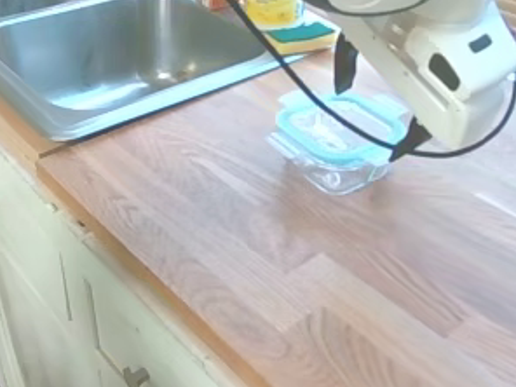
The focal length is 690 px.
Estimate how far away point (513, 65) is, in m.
0.530
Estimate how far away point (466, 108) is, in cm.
54.1
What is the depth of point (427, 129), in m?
0.621
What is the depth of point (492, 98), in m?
0.544
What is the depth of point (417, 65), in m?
0.586
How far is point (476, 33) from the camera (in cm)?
52.9
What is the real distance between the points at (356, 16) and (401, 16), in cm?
7.3
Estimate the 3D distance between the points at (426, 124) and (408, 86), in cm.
4.2
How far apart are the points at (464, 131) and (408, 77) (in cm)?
7.1
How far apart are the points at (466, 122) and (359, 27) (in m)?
0.138
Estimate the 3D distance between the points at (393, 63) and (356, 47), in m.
0.061
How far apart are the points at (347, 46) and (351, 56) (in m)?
0.011
